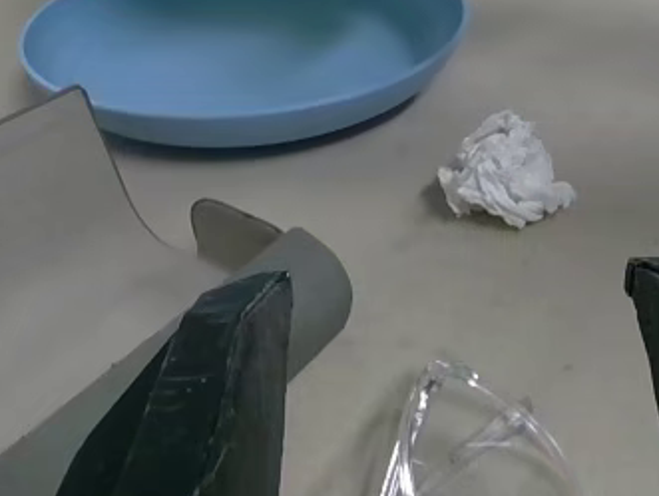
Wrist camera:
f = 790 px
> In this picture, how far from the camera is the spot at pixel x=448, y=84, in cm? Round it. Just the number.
32
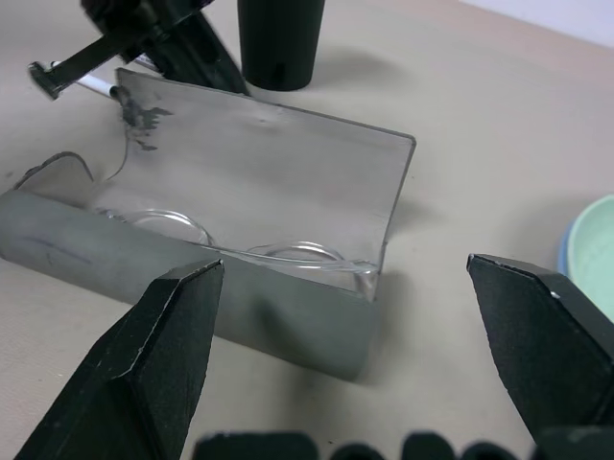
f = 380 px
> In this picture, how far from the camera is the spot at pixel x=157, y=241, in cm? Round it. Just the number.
14
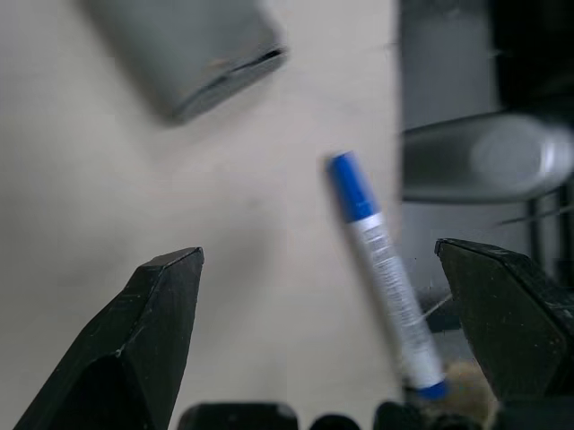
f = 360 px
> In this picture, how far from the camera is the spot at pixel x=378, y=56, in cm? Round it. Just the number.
17
